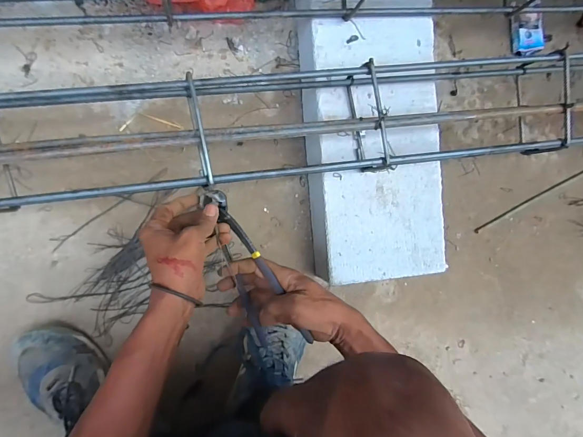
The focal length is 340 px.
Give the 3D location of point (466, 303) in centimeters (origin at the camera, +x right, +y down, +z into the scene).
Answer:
(32.4, 15.9, 66.5)

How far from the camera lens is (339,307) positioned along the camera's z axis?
15.25 inches

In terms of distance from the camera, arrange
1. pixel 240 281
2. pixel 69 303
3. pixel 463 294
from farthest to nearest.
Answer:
1. pixel 463 294
2. pixel 69 303
3. pixel 240 281

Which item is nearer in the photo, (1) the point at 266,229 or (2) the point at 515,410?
(1) the point at 266,229

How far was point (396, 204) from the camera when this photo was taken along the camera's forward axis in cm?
54.3

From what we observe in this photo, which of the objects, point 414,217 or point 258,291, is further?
point 414,217

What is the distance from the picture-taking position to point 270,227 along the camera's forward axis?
575 millimetres

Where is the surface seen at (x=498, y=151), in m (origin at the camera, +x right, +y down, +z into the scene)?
(0.290, -0.095, 0.506)

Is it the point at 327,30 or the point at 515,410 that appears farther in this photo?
the point at 515,410

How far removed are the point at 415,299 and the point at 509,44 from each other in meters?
0.509

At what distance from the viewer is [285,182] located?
1.887 ft

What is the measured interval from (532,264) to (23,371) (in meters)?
0.880

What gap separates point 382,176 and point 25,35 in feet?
1.899

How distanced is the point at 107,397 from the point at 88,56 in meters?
0.489

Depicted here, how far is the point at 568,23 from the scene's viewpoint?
27.84 inches

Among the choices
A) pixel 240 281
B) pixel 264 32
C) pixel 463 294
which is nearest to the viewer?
pixel 240 281

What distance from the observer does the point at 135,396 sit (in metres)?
0.288

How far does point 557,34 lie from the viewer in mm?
712

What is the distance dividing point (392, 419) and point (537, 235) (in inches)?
26.25

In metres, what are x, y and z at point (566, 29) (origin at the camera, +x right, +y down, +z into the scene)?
(0.532, -0.370, 0.711)

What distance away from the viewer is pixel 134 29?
512mm

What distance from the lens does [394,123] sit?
464 millimetres

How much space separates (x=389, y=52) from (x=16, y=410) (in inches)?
31.11
